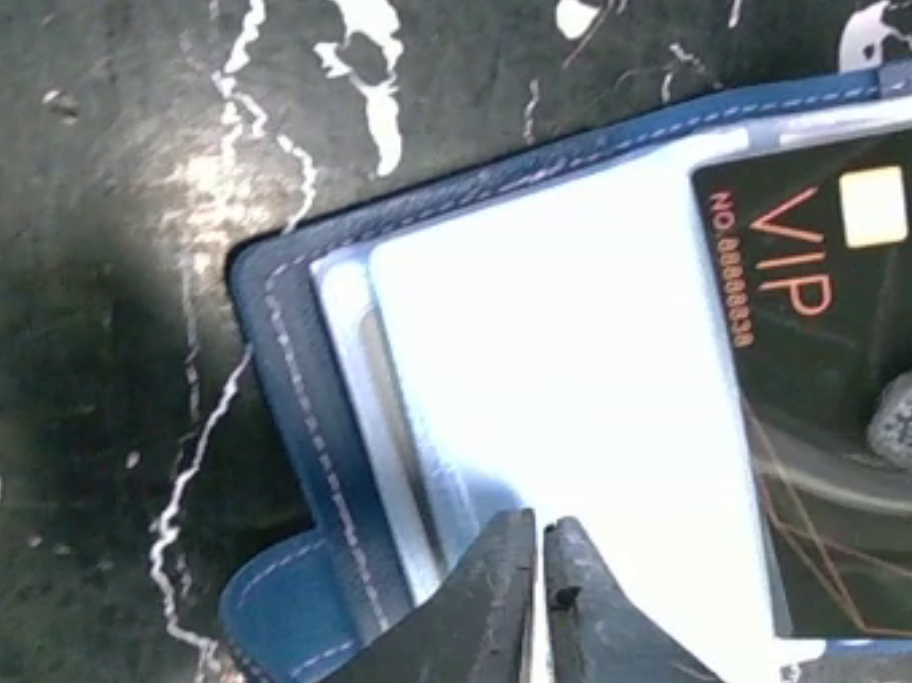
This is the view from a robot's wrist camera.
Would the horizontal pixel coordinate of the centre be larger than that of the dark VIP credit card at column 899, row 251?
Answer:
no
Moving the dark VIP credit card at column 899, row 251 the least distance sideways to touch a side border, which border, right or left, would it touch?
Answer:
right
